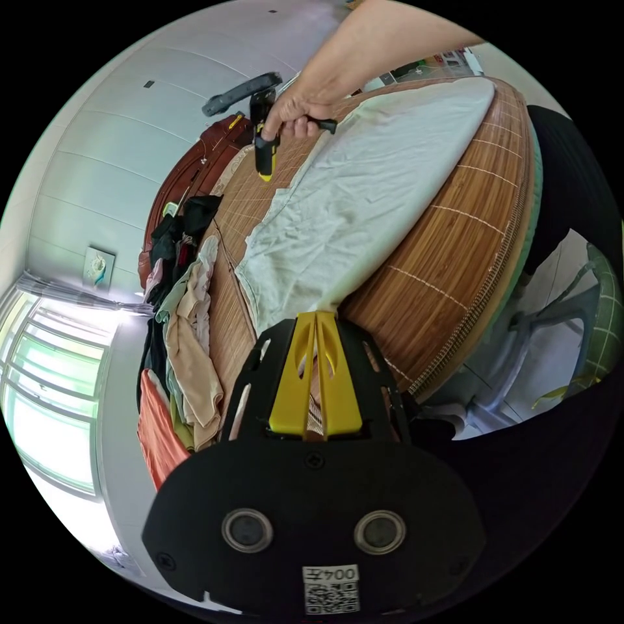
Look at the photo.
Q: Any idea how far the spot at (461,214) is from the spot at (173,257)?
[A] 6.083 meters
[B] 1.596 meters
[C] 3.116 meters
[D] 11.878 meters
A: B
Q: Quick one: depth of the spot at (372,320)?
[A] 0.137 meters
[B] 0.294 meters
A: A
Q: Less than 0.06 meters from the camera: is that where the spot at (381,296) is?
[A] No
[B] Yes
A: A
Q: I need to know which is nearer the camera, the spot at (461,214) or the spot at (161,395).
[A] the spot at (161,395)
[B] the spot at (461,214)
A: B
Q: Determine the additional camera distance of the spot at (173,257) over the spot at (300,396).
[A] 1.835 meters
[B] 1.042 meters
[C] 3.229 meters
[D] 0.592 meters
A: B
